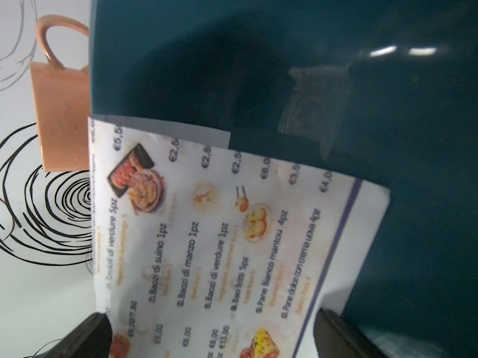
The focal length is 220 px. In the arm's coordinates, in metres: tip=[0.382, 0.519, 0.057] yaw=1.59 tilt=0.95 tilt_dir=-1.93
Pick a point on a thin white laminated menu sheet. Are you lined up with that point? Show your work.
Thin white laminated menu sheet: pixel (230, 237)
Where the gripper would land, going straight down: (214, 322)
Offset right in the image: about 0.009 m
Offset up in the image: about 0.038 m
Image right, in the arm's axes = (cos(yaw), sin(yaw)) = (cos(1.59), sin(1.59)) = (-0.019, 1.000)
Image up, in the arm's axes = (-sin(yaw), cos(yaw)) = (-1.000, -0.019)
Move = offset right * image right + offset up * image up = 0.009 * (-0.019, 1.000) + 0.038 * (-1.000, -0.019) = (-0.038, 0.008) m
Goal = tip + move = (0.382, 0.519) + (-0.038, 0.008) = (0.344, 0.527) m
Distance to move = sqrt((-0.038)^2 + 0.008^2) = 0.039 m
Lined up (within 0.02 m)? 0.039 >= 0.02, so no
